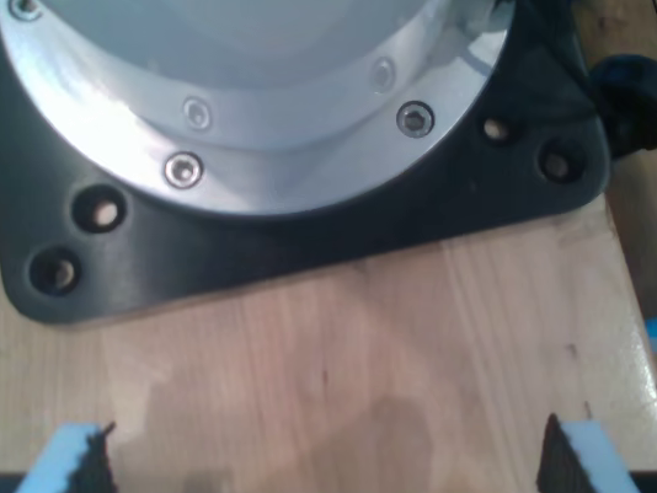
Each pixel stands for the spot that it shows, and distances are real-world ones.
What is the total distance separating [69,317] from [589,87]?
131mm

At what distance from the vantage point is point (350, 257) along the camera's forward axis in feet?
0.560

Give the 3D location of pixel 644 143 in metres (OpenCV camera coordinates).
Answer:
(0.078, -0.025, 0.184)

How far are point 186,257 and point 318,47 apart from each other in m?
0.089

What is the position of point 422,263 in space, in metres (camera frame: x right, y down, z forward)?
(0.023, 0.004, 0.181)

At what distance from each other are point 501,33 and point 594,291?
0.066 metres

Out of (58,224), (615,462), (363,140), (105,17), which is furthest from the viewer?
(58,224)

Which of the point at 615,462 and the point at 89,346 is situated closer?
the point at 615,462

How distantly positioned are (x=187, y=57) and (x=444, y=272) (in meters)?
0.102

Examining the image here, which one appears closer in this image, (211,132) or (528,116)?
(211,132)

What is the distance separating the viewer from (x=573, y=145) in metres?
0.180

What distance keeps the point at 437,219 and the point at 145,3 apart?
0.350 ft

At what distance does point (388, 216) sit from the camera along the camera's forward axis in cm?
16.6

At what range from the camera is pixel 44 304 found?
0.570 ft

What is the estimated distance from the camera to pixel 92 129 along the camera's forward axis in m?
0.168

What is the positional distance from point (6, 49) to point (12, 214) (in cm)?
3.8

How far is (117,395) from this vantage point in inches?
7.01

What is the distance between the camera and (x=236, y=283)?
175 mm

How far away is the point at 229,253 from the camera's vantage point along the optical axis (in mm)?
166

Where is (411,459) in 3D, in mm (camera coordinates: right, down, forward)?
(19, 50, 176)

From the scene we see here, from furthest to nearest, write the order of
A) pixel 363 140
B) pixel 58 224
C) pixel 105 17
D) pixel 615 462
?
pixel 58 224 > pixel 363 140 > pixel 615 462 > pixel 105 17

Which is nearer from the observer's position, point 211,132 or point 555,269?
point 211,132

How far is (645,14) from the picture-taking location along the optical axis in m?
0.941
